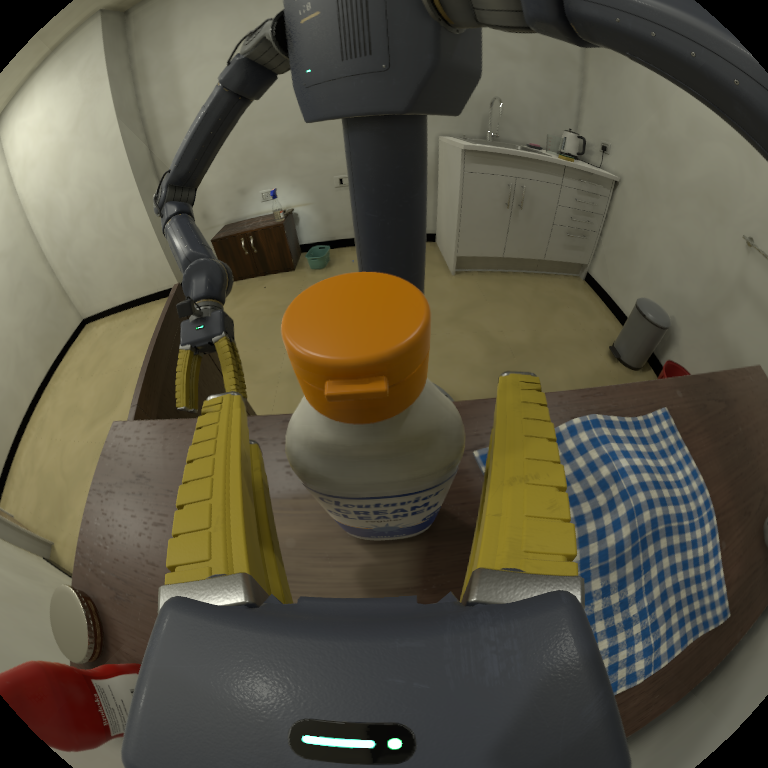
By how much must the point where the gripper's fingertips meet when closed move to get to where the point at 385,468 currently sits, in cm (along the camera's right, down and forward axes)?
(0.7, 1.4, -4.0)

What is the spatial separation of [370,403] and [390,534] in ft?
0.541

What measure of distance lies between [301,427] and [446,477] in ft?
0.216

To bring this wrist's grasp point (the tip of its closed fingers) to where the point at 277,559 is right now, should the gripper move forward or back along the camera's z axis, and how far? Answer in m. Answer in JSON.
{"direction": "back", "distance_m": 0.057}

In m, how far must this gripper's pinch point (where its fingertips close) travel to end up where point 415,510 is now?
0.056

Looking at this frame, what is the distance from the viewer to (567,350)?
1445 mm

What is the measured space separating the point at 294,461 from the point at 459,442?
0.066 metres

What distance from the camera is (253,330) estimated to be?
5.480ft

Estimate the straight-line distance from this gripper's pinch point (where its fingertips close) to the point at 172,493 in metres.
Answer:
0.269

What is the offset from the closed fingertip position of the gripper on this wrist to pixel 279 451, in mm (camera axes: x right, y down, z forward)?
(-100, 51, 140)

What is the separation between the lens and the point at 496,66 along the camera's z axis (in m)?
1.095

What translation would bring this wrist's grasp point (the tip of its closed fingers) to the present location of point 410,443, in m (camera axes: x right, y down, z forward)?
(0.015, 0.002, -0.048)

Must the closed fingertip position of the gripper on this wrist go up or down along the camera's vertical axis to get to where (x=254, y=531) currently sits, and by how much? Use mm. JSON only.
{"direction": "down", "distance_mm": 26}

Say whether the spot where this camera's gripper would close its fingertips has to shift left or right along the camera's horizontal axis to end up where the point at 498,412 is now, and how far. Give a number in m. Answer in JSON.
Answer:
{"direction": "right", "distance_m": 0.049}

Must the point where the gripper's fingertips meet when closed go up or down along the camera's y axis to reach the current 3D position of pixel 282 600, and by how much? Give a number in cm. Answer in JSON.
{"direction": "down", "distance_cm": 5.0}

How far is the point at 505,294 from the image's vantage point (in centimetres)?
177.8

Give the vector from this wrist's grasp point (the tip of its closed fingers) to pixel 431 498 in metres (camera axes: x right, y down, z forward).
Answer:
(0.030, 0.040, -0.006)

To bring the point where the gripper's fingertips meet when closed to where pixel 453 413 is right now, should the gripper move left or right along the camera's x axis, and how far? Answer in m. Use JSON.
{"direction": "right", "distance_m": 0.034}

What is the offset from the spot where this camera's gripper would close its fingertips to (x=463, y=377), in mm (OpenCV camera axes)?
(379, -48, 1215)

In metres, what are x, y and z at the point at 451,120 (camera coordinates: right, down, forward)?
(0.477, -1.861, 1.482)
